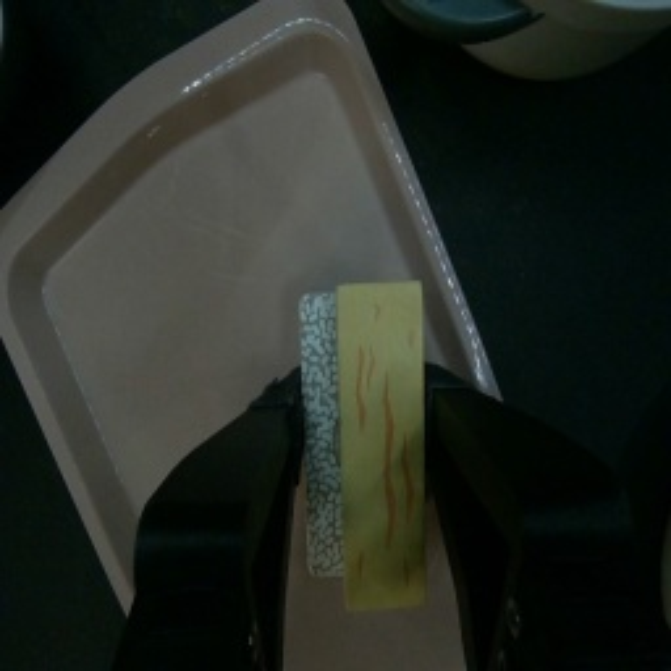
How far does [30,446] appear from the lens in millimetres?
169

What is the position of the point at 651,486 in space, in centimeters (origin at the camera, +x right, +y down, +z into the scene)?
(12.6, 4.5, 16.2)

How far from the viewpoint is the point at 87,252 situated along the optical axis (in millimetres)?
160

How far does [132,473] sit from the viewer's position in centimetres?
16.3

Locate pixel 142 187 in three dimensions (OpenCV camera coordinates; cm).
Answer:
(-7.4, -4.3, 15.8)

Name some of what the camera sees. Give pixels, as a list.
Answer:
- pink tray [158, 289]
- egg sushi [368, 473]

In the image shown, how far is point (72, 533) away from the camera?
0.170 metres

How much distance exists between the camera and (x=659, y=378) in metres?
0.160

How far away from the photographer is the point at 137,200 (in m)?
0.158

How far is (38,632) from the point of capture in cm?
17.3

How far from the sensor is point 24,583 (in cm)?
17.2
